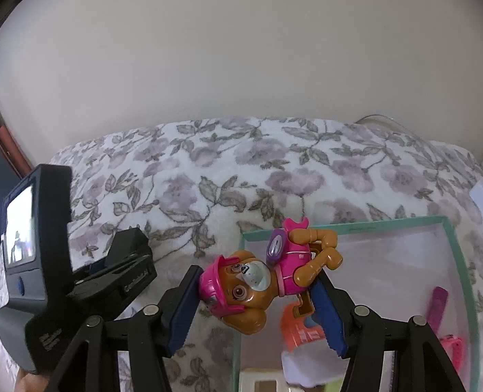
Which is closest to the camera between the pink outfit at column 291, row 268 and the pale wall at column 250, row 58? pink outfit
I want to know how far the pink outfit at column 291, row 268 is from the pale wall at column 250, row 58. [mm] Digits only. 354
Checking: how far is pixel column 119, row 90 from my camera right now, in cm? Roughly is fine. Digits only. 41
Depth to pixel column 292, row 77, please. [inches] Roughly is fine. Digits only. 13
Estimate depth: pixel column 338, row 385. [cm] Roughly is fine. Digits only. 10
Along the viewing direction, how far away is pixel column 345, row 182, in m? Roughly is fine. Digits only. 0.24
